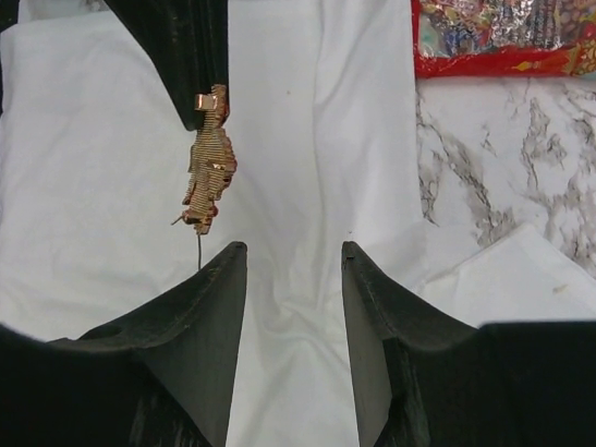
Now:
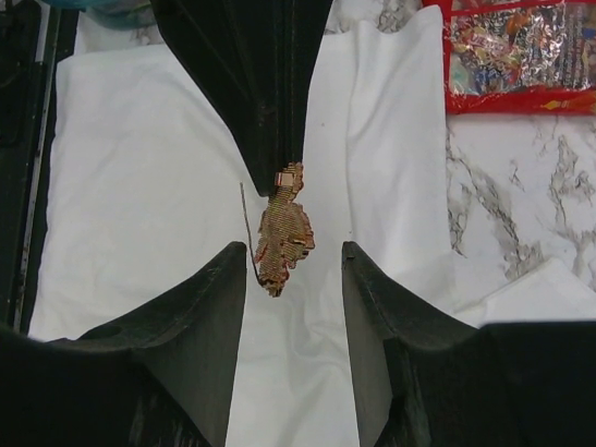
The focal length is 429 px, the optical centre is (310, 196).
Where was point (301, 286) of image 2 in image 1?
[269, 260]
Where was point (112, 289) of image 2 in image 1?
[72, 272]
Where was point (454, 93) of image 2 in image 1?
[424, 56]
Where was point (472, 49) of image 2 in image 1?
[441, 9]
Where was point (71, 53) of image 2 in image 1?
[15, 22]
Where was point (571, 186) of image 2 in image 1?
[543, 150]
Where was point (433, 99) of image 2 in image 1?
[401, 63]
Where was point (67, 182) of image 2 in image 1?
[17, 161]
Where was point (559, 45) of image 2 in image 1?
[530, 2]
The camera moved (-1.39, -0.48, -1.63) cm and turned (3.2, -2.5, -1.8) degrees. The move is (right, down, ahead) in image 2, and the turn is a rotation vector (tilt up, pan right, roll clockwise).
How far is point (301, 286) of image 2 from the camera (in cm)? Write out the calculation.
Match in image 1: (269, 260)
Lens distortion: small
Corrected for the turn = (269, 260) rotated by (-3.2, 2.5, 1.8) degrees = (285, 283)
Parallax in x = 285 - 301 = -16 px
Pixels from centre = 285 - 310 = -25 px
Depth = (focal length × move right - pixels from centre × move ahead) / parallax = (429 × (-1.39) - (-25) × (-1.63)) / (-16) = (-596.31 - 40.75) / (-16) = -637.06 / (-16) = 39.8 cm
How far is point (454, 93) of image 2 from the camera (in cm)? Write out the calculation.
Match in image 1: (424, 56)
Lens distortion: small
Corrected for the turn = (424, 56) rotated by (-3.2, 2.5, 1.8) degrees = (446, 84)
Parallax in y = 84 - 93 = -9 px, too small to triangulate
Depth by eye ≈ 43.4 cm
